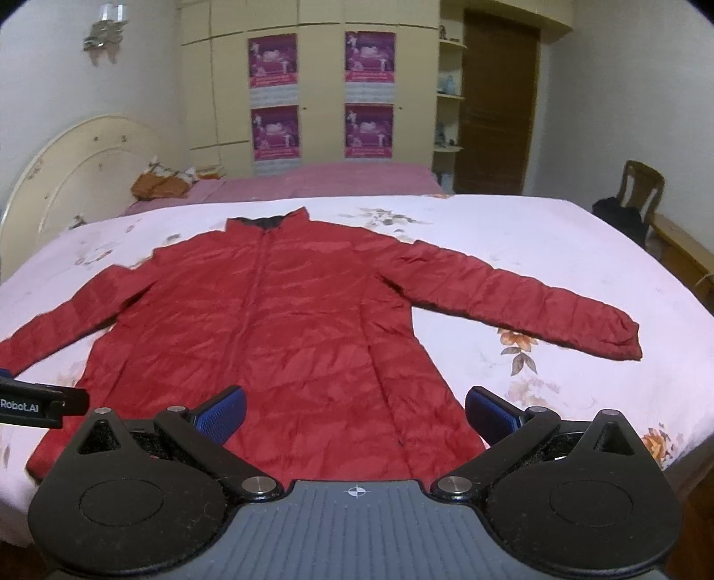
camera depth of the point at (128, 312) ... 0.43 m
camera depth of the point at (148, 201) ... 1.66 m
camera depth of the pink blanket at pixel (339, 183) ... 1.79 m
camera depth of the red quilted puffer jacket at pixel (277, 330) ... 0.40 m
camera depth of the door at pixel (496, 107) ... 2.62 m
